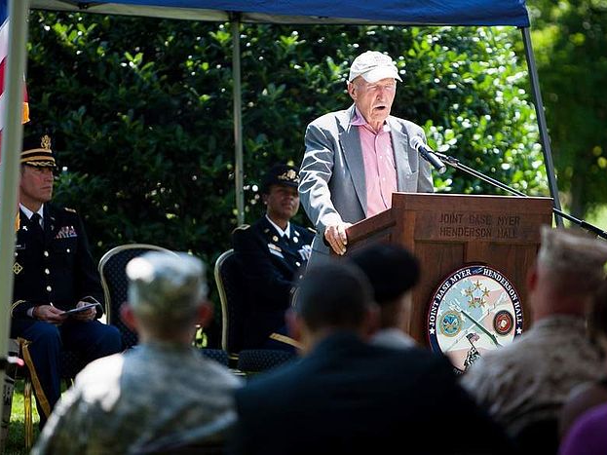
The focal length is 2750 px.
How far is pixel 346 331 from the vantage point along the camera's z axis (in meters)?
6.13

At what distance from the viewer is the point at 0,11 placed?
13.2 meters

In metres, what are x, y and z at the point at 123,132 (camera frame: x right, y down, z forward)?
(-1.25, -0.65, 19.02)

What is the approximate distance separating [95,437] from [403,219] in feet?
14.9

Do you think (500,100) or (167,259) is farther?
(500,100)

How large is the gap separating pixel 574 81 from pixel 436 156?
52336 millimetres

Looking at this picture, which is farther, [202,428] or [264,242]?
[264,242]

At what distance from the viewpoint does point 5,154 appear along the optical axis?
27.4 feet

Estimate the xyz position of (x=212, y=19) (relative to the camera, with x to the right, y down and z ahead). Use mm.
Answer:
(-585, -1340, 17735)

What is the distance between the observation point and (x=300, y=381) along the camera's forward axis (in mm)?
5918

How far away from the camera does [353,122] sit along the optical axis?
506 inches

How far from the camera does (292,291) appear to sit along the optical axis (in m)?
15.8

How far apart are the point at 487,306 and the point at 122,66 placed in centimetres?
855

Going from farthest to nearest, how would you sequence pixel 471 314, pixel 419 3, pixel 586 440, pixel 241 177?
1. pixel 241 177
2. pixel 419 3
3. pixel 471 314
4. pixel 586 440

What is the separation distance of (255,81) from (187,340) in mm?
13203

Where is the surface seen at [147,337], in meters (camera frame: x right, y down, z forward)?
(-0.37, 0.26, 6.57)

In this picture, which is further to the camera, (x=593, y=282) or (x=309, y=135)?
(x=309, y=135)

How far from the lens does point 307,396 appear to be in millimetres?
5844

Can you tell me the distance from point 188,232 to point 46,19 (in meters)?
1.89

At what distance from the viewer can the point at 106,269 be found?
15.9 metres

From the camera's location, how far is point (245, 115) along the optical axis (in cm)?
1948

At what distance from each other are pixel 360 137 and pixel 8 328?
15.7 feet

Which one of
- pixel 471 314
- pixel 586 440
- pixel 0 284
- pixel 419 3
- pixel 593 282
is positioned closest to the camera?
pixel 586 440
